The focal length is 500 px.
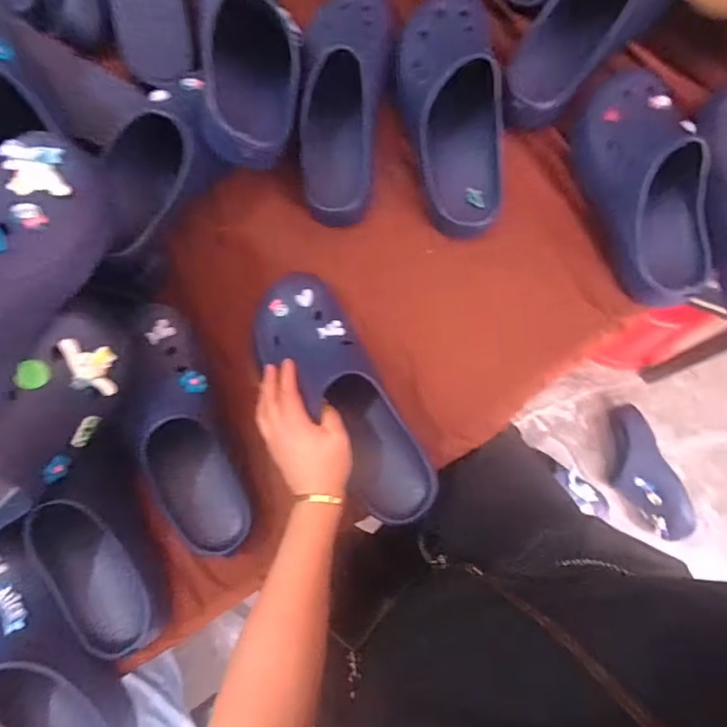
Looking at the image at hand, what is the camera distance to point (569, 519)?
54.1 cm

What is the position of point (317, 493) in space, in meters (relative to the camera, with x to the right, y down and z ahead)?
(-0.044, 0.127, 0.480)

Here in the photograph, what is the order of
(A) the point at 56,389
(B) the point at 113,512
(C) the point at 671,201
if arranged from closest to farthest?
(A) the point at 56,389, (B) the point at 113,512, (C) the point at 671,201

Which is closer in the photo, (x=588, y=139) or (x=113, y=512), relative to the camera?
(x=113, y=512)

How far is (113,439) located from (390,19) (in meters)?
0.597

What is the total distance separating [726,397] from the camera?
1135 mm

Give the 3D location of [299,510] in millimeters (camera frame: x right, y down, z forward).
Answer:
(-61, 143, 476)

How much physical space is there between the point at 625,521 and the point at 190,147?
112.1 cm

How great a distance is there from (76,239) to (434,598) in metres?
0.478

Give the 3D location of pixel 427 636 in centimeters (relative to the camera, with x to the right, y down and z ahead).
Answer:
(6.5, 27.8, 48.8)

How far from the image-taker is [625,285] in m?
0.589

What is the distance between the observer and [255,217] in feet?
2.167

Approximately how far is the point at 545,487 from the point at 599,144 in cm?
40.4

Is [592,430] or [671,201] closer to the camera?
[671,201]

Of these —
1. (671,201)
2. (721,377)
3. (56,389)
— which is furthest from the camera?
(721,377)

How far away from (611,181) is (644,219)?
6.1cm

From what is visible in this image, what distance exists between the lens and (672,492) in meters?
1.013

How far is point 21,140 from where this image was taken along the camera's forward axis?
0.461 m

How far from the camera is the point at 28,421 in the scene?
18.58 inches

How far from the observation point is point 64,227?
42.0 cm

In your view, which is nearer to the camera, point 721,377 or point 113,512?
point 113,512

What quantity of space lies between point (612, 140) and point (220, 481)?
584 mm

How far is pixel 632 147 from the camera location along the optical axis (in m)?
0.558
